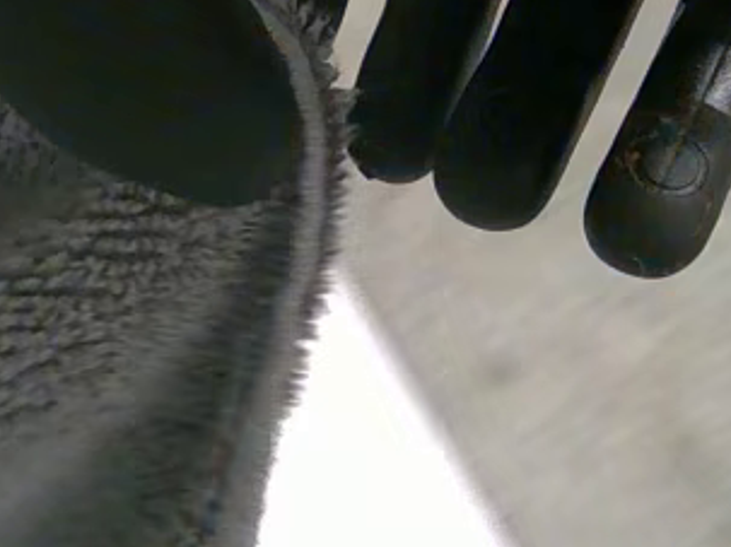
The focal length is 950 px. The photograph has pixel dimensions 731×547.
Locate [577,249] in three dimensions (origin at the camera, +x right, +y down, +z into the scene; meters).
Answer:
(0.154, -0.018, 0.694)

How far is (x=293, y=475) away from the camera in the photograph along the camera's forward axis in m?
0.561

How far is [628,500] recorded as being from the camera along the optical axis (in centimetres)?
68.4

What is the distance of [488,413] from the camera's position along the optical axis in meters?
0.732

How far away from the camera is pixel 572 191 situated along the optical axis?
2.273ft

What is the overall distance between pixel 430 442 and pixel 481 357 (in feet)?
0.247

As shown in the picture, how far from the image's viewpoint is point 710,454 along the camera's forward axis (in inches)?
25.80

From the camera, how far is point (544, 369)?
2.326ft

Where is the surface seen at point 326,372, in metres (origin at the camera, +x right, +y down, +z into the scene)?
(-0.027, 0.068, 0.660)

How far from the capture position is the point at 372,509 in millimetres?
607

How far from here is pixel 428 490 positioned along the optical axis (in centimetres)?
67.3

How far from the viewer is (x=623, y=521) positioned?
0.687 m

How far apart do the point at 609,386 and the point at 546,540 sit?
0.128 meters

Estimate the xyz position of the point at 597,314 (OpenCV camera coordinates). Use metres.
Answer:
(0.167, 0.029, 0.689)

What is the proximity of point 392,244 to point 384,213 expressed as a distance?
2.6 cm

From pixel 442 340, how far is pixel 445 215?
3.87 inches
